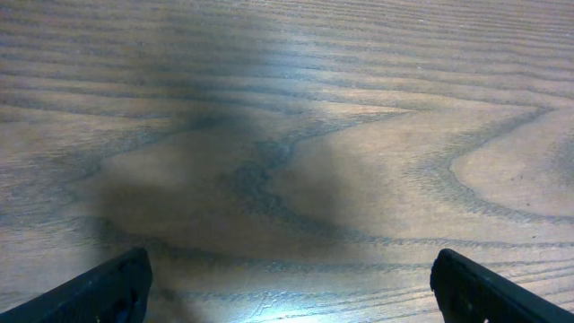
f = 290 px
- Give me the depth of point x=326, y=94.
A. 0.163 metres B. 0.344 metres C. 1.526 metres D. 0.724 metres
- A
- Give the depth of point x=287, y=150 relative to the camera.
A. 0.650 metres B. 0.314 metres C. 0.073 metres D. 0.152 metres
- D
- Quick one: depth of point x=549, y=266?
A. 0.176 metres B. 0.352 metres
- A
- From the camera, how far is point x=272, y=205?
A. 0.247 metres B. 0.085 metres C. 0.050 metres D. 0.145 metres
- D
